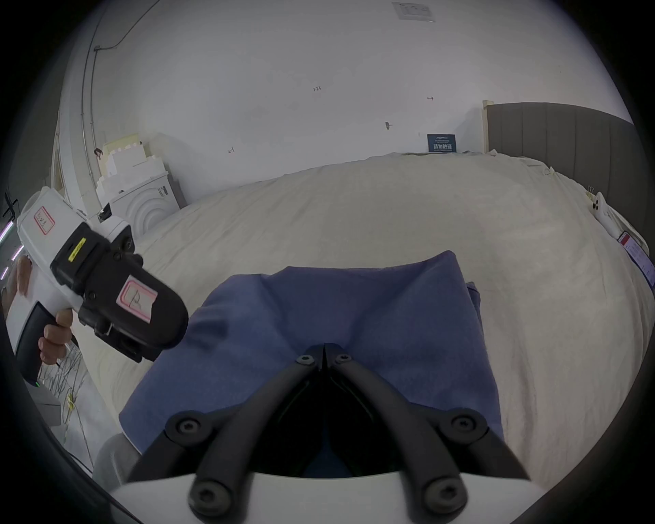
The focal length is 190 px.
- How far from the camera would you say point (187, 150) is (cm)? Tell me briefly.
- 105.3 cm.
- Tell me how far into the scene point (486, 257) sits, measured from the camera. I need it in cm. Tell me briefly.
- 16.4 cm.
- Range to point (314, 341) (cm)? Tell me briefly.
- Roughly 13.3 cm.
